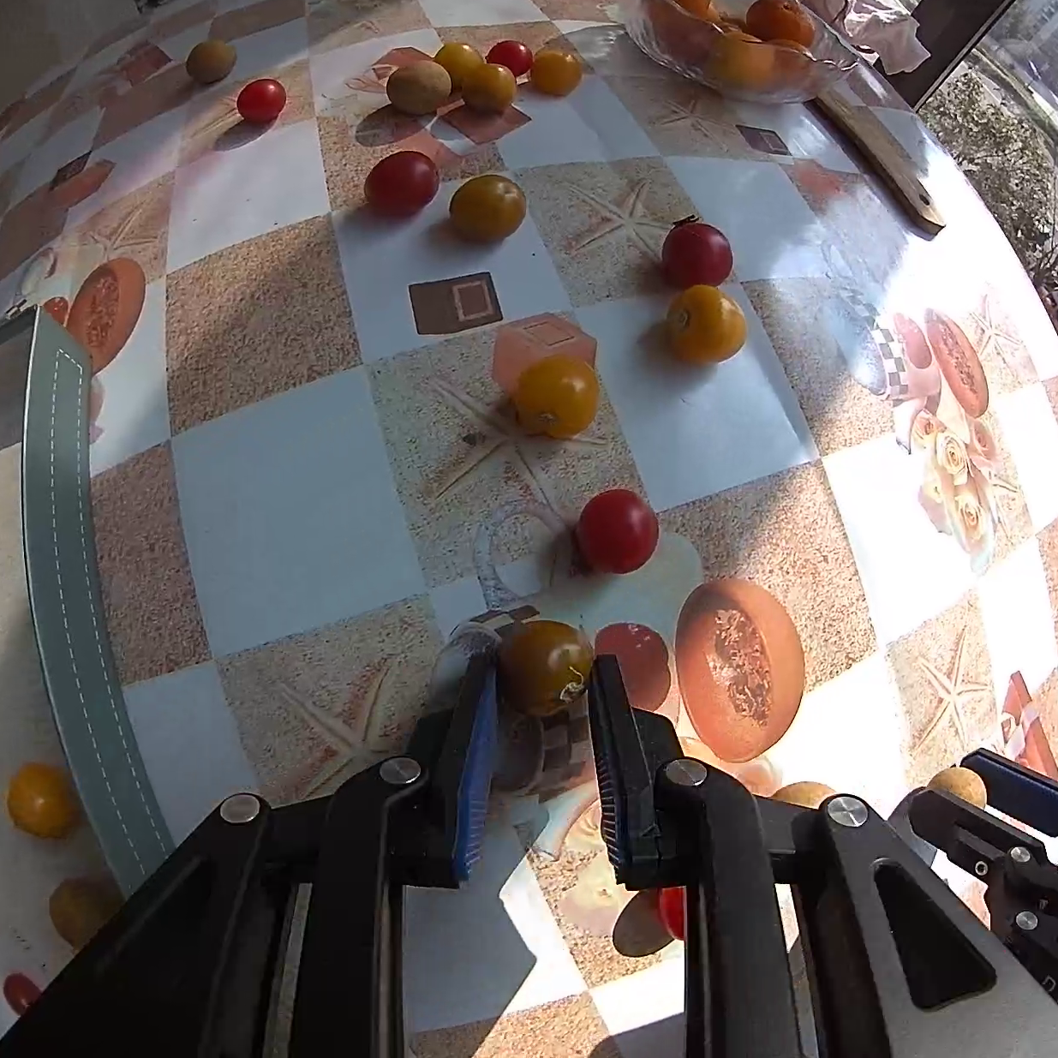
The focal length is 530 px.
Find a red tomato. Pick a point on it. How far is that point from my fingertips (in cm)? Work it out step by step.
Where the fingertips would meet: at (543, 672), depth: about 13.1 cm
Red tomato: at (618, 527), depth: about 12.5 cm
Ahead = object depth - fingertip depth = 12.5 - 13.1 = -0.6 cm
Right of the fingertips: about 1.8 cm
Down from the fingertips: about -3.6 cm
Distance = sqrt(ahead^2 + right^2 + down^2) = sqrt((-0.6)^2 + 1.8^2 + (-3.6)^2) = 4.1 cm
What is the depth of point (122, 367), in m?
0.128
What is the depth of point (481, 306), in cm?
14.6
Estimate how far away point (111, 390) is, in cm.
12.6
